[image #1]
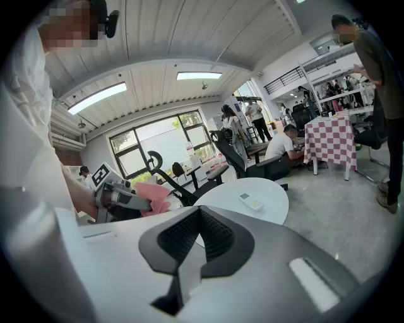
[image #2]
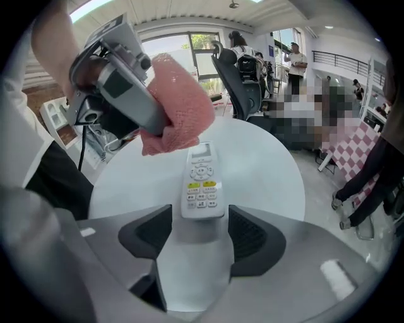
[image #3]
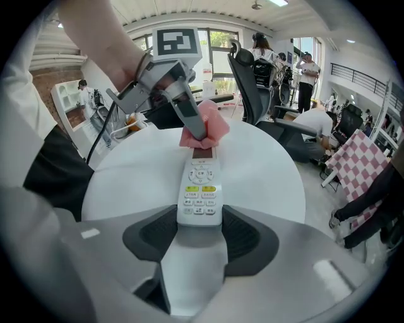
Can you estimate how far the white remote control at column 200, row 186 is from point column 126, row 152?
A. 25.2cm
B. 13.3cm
A. 25.2cm
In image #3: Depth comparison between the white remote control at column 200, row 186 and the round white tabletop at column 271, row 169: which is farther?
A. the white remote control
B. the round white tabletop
B. the round white tabletop
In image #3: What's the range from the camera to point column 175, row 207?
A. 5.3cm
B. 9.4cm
B. 9.4cm
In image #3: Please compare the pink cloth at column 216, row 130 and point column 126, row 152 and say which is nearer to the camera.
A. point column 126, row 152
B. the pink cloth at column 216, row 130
B. the pink cloth at column 216, row 130
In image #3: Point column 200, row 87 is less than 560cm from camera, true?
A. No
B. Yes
B. Yes
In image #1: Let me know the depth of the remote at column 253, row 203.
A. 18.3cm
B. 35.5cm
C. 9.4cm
B. 35.5cm
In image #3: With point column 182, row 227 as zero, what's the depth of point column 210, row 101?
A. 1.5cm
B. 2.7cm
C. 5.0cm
C. 5.0cm
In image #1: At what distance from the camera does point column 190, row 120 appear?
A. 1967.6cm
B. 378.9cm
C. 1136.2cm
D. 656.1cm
B. 378.9cm
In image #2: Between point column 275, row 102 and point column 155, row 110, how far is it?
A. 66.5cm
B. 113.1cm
B. 113.1cm
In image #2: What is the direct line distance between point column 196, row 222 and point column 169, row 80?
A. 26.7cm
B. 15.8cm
B. 15.8cm
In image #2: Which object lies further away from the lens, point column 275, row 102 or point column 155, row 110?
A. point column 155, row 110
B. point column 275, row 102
B. point column 275, row 102
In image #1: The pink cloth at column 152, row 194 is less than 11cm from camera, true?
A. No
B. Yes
A. No
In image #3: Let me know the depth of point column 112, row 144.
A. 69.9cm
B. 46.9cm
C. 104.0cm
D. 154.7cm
A. 69.9cm
